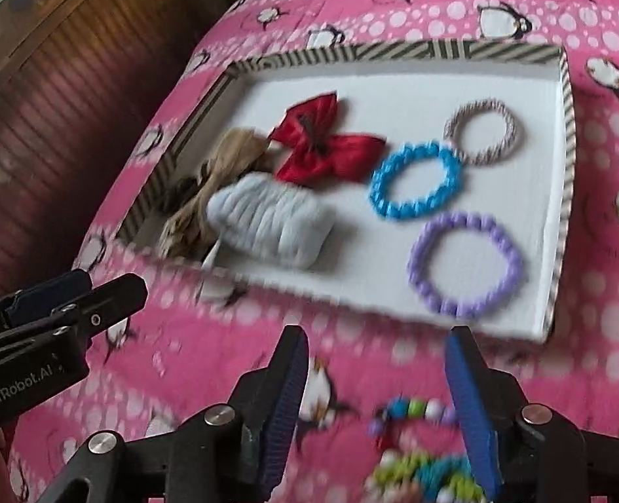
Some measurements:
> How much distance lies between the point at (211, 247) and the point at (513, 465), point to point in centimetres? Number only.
26.1
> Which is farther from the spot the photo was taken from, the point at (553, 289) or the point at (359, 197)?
point at (359, 197)
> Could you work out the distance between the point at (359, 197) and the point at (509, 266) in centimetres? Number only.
11.5
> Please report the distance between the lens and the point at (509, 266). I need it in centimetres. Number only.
20.3
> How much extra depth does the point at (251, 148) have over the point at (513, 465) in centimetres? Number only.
24.7
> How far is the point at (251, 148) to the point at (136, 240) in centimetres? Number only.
13.2
